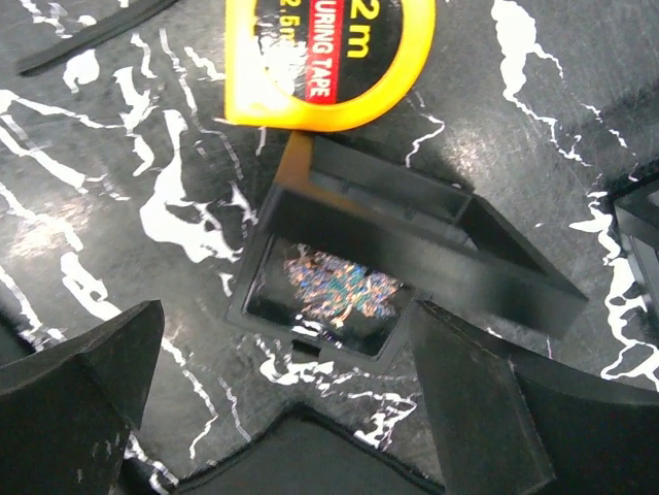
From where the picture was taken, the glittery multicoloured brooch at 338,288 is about 16.1 centimeters away.
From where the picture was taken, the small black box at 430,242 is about 9.1 centimeters away.
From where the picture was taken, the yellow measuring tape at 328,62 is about 12.2 centimeters away.
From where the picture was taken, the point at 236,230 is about 16.5 centimeters away.
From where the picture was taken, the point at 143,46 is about 13.9 centimeters away.
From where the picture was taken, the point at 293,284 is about 17.1 centimeters away.
